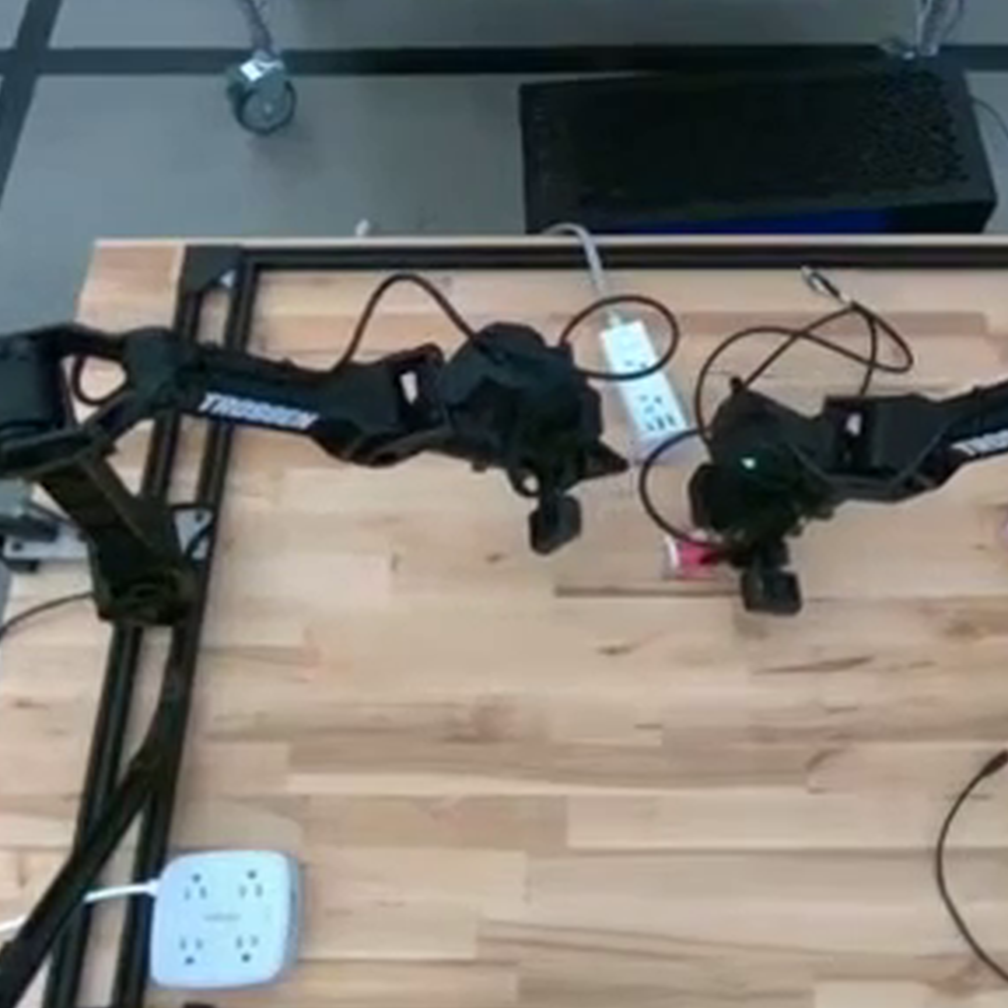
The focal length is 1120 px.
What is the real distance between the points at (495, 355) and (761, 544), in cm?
29.6
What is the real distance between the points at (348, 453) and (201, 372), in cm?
14.2
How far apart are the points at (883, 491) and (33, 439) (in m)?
0.580
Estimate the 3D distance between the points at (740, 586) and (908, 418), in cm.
21.5
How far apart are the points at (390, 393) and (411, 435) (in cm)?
3.7
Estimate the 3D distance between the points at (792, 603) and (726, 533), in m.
0.092
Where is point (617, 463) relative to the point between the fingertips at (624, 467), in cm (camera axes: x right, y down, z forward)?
-0.6, -0.4, -1.5
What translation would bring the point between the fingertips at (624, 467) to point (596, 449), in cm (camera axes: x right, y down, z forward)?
-2.5, -1.7, -2.6
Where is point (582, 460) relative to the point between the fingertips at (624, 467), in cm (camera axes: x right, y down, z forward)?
-3.6, -0.9, -6.6
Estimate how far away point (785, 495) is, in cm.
92.7
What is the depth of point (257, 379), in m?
0.768
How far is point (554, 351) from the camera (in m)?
0.990
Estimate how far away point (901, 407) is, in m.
0.840
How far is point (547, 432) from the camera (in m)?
0.910
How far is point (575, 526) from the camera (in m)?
0.915
